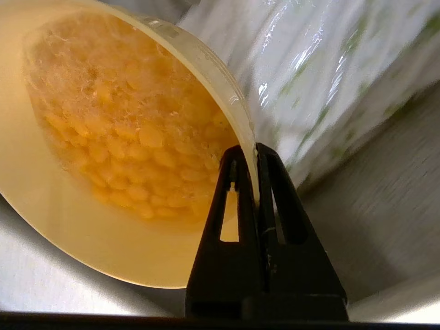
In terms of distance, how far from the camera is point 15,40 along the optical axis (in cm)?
13.1

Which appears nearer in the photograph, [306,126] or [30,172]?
[30,172]

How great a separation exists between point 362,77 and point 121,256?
1.015 feet

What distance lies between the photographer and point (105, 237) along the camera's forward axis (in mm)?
179

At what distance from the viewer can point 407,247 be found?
23.1cm

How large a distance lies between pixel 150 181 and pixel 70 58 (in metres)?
0.073

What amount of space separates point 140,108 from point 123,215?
0.234 ft

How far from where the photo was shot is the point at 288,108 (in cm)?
35.8

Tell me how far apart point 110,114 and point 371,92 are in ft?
0.982

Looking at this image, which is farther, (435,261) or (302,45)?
(302,45)

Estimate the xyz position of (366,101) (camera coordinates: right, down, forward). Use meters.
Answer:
(0.170, -0.074, 0.342)

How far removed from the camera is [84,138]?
167mm

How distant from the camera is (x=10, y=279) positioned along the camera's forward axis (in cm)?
38.5

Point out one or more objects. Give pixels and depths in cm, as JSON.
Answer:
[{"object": "yellow-orange kernels", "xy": [129, 132], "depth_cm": 15.7}, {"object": "pale yellow bowl", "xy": [20, 183], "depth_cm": 16.4}]

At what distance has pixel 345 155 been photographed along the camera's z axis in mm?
384

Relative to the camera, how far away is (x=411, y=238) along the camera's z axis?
0.233 meters

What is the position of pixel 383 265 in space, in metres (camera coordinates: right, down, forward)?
(0.136, 0.084, 0.243)

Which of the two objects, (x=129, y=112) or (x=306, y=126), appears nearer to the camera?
(x=129, y=112)
